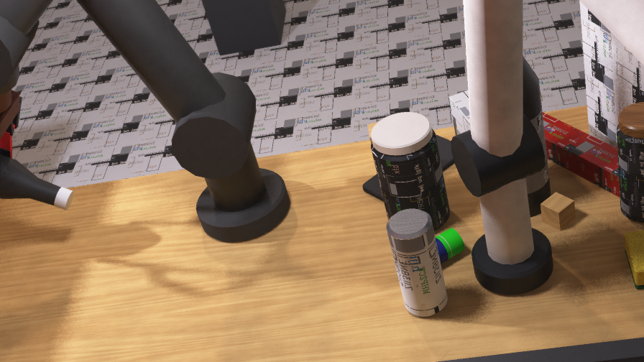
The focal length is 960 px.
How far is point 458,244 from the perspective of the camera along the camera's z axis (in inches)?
48.07

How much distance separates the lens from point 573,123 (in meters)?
1.404

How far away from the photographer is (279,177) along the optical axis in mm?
1403

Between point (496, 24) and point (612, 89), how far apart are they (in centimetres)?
41.0

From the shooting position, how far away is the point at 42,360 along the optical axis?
4.127 ft

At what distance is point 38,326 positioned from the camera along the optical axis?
4.309ft

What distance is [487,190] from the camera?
1069 millimetres

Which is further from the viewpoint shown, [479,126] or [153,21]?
[153,21]

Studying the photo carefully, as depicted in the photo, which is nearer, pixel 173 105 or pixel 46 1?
pixel 46 1

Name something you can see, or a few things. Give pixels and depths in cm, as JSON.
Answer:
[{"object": "can", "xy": [417, 261], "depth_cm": 110.6}, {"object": "block", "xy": [558, 211], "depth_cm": 121.6}, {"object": "jar", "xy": [410, 166], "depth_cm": 120.7}]

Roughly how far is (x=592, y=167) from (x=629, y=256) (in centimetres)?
16.9

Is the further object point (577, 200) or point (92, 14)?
point (577, 200)

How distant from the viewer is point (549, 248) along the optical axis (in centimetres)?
116.2

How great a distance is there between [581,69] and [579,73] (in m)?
0.022

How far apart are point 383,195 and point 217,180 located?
0.235 meters

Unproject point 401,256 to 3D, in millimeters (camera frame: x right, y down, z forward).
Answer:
(92, 88, 1108)

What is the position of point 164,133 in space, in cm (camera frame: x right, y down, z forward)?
(-48.2, -14.6, 293.3)

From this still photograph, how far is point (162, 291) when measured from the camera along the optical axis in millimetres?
1312
